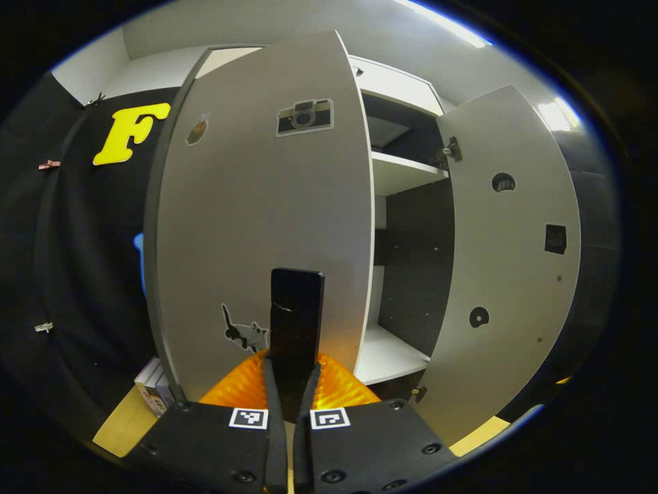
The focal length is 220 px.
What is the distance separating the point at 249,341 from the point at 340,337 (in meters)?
0.080

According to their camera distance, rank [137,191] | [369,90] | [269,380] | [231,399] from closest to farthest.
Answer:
1. [231,399]
2. [269,380]
3. [369,90]
4. [137,191]

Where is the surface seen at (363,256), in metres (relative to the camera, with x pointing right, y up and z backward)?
(0.023, -0.007, -0.143)

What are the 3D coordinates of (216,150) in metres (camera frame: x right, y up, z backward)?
(-0.104, 0.108, -0.173)

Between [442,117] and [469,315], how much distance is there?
43.2cm

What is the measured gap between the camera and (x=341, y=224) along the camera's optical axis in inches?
5.79

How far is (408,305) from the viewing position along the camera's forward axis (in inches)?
20.14

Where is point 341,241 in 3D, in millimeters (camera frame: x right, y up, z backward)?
(9, 4, -146)

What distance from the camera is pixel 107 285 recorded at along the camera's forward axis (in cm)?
42.7

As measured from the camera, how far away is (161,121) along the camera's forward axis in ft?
1.601

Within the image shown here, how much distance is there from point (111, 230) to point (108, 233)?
0.017 metres

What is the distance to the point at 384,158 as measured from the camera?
13.73 inches

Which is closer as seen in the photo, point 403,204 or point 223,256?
point 223,256

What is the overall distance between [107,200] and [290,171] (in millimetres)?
733

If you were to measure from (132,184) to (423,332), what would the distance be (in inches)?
37.54

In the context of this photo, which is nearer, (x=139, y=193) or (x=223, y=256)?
(x=223, y=256)

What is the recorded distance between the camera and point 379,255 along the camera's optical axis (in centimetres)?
61.9

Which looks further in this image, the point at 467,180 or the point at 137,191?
the point at 137,191

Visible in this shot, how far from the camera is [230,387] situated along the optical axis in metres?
0.078

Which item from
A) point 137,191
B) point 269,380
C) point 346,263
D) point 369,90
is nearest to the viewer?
point 269,380

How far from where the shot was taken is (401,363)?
395 mm

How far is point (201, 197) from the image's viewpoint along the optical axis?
177 mm

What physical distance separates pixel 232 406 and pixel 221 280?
12.8 centimetres
